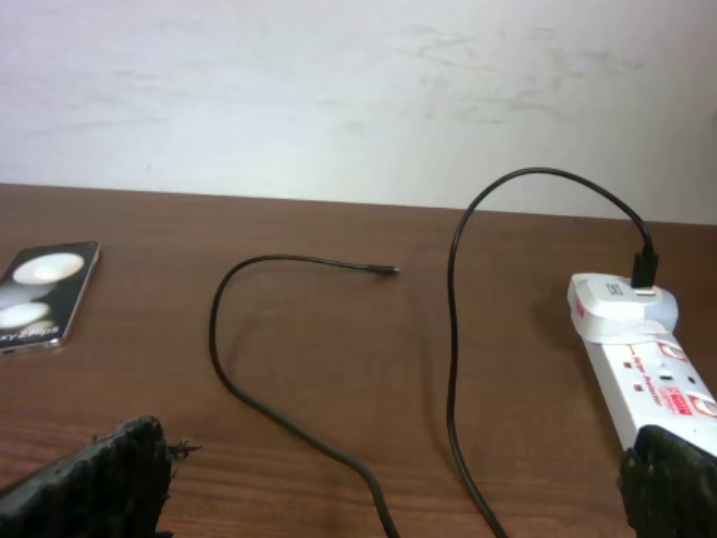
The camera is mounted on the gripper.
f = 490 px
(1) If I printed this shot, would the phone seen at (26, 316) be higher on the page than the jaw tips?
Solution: yes
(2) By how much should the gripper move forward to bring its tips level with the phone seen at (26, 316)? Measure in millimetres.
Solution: 262
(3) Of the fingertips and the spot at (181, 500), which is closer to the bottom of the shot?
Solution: the spot at (181, 500)
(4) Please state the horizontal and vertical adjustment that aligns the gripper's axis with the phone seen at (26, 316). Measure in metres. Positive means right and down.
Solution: (-0.305, 0.125)
